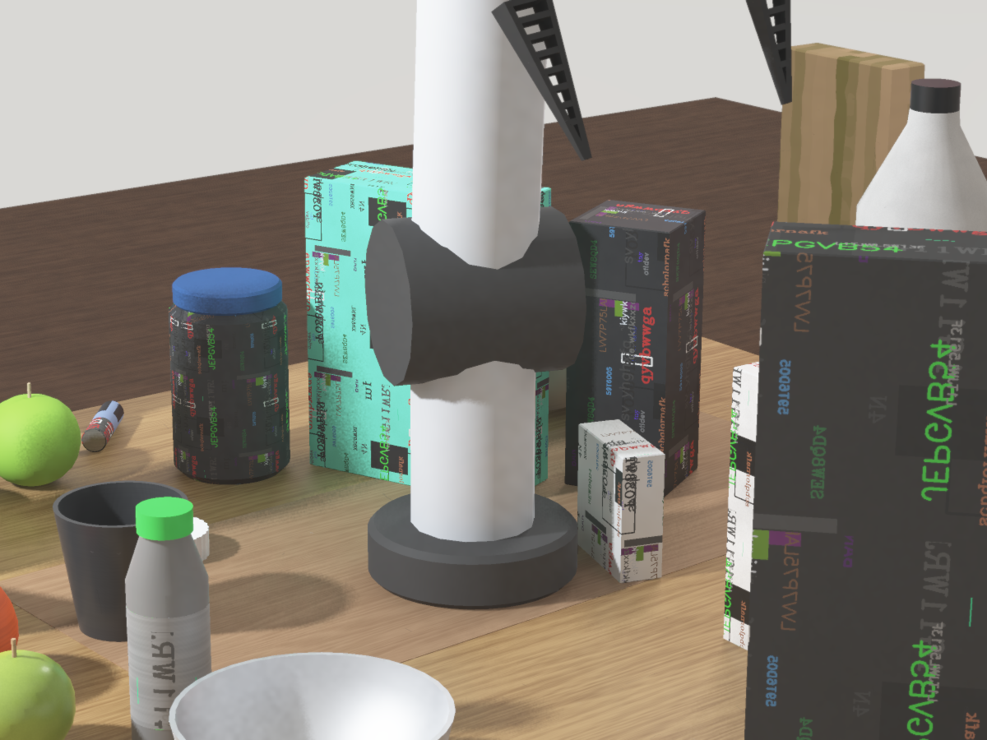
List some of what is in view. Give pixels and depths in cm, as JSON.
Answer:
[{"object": "bottle", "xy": [164, 614], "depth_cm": 129.1}, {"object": "box", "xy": [620, 500], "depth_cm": 153.3}]

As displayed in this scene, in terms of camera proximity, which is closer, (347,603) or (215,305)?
(347,603)

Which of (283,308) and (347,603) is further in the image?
(283,308)

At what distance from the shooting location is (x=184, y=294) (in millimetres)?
1685

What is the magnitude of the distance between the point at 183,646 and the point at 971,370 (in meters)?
0.44

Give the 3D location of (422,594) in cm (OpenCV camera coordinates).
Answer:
(-4.4, 13.7, 150.8)

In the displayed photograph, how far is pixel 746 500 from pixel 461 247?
0.22 m

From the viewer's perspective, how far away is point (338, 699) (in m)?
1.31

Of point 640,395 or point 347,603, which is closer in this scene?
point 347,603

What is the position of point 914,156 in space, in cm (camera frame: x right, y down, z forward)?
(25.5, -12.9, 149.1)

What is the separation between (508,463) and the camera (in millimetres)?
1512

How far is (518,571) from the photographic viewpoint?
150.2 cm

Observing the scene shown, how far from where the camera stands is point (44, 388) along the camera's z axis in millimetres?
4964

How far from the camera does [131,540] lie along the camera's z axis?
4.687 ft

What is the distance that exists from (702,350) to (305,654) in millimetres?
791

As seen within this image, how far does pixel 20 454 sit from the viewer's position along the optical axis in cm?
168.0

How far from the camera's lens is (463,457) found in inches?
59.18

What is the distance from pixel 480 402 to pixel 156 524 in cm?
27.5
